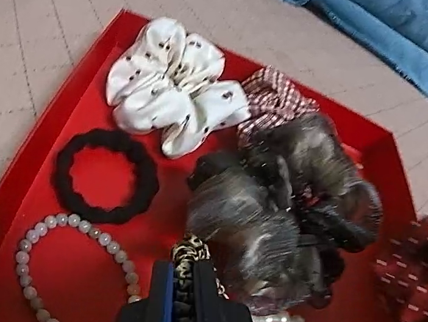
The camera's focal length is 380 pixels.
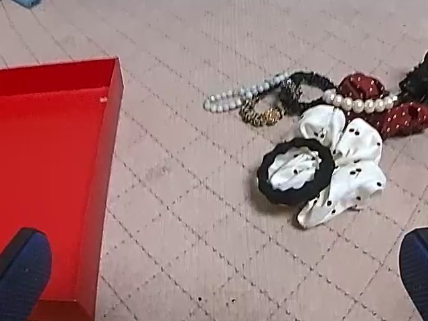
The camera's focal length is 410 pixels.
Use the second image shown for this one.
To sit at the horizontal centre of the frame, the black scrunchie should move left.
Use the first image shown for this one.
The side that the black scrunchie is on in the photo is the left.
